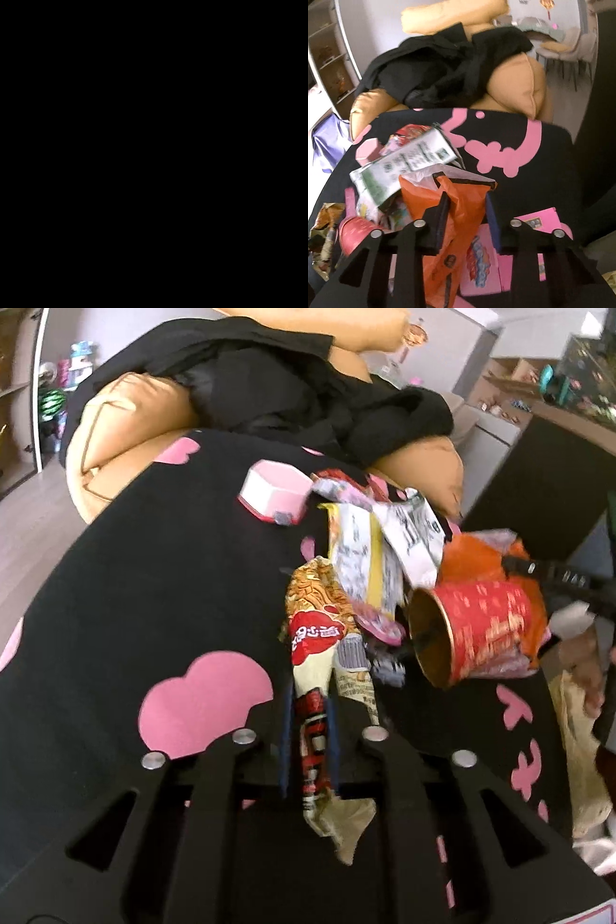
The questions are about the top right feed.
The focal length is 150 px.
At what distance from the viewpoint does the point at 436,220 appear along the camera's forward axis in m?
0.079

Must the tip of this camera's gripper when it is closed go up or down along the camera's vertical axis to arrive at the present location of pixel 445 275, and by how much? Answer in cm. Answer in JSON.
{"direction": "down", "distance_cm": 5.5}

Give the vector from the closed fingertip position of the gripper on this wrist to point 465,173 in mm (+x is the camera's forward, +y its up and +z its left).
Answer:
(12, 23, 2)

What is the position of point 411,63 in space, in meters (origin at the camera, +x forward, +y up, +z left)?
(0.395, 0.297, 0.167)

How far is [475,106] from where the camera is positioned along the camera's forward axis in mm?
407

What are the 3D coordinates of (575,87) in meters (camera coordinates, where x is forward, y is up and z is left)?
(1.431, 0.964, -1.585)

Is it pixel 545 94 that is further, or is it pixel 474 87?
pixel 474 87

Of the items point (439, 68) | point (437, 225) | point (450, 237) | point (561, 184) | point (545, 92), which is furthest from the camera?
point (439, 68)

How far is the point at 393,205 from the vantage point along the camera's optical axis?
0.191 meters

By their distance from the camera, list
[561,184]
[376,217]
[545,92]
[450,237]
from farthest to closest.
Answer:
1. [545,92]
2. [561,184]
3. [376,217]
4. [450,237]

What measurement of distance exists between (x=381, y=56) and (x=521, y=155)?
63.7cm

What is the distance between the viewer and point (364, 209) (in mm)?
178

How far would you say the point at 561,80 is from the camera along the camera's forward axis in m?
1.642

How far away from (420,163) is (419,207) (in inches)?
3.07

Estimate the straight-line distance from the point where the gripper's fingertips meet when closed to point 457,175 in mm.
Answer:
25

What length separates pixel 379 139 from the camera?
324 mm

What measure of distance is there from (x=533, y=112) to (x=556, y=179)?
0.509 feet

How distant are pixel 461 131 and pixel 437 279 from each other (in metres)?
0.256

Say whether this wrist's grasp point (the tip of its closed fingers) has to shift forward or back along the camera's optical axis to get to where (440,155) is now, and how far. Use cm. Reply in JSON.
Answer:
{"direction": "forward", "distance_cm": 7.6}

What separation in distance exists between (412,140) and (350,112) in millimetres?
1761

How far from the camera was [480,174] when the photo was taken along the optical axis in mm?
223

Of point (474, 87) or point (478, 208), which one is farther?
point (474, 87)

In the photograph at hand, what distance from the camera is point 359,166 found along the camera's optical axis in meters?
0.277

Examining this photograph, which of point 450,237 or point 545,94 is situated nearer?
point 450,237

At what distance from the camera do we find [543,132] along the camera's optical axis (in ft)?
0.861

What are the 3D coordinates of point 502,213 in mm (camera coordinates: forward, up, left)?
(83, -37, -25)
